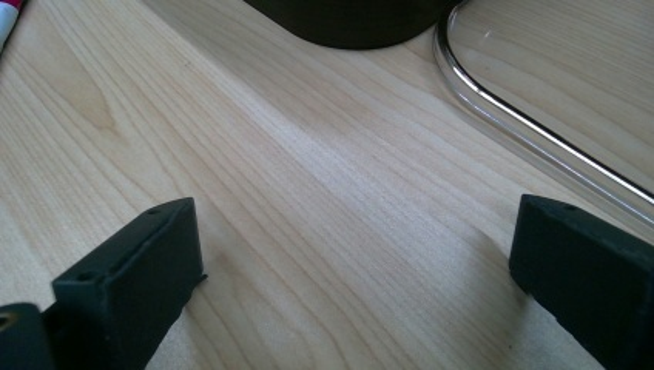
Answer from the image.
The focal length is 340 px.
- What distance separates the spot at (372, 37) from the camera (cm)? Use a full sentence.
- From the lens, the spot at (372, 37) is about 13.2 centimetres away.
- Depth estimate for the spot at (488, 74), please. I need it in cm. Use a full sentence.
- The z-distance from the camera to the spot at (488, 74) is 13.1 centimetres.
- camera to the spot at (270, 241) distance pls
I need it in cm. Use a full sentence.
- The camera is separated from the spot at (270, 241) by 10.1 centimetres.
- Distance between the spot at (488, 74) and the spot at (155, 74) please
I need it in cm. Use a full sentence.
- The real-world distance between the spot at (488, 74) and the spot at (155, 74) is approximately 13.1 centimetres.
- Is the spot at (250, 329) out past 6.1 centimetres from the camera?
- Yes.
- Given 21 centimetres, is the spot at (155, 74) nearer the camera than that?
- Yes.
